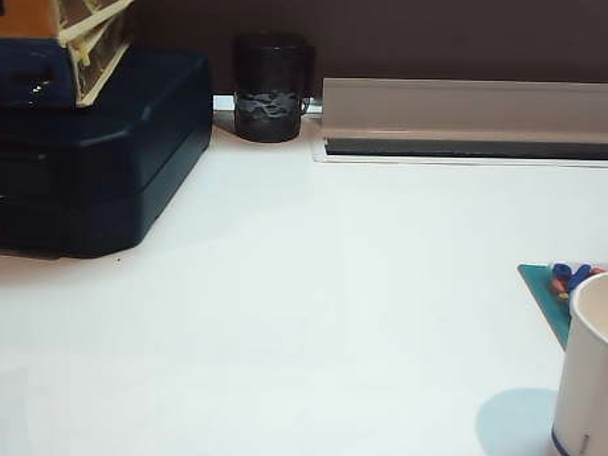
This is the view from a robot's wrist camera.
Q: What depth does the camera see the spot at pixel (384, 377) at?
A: around 334 mm
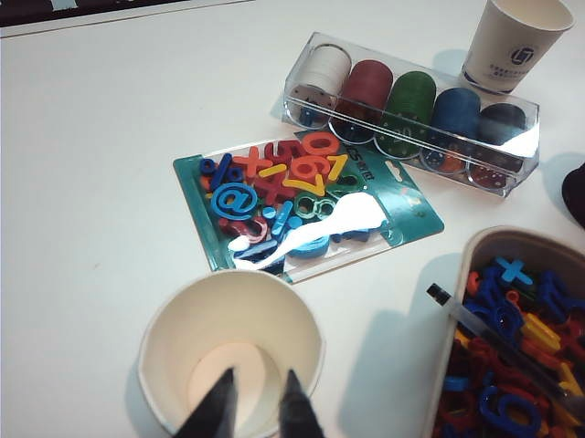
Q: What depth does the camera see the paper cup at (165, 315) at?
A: around 178 mm
